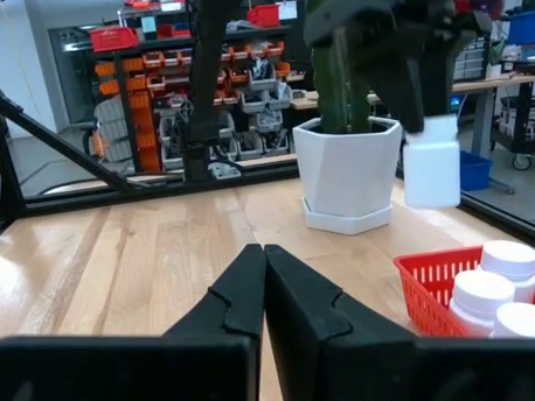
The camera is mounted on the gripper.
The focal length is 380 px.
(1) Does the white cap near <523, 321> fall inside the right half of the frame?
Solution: yes
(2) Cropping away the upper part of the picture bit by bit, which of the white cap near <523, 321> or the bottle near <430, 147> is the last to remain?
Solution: the white cap
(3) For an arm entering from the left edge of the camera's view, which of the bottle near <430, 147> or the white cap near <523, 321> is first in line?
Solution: the bottle
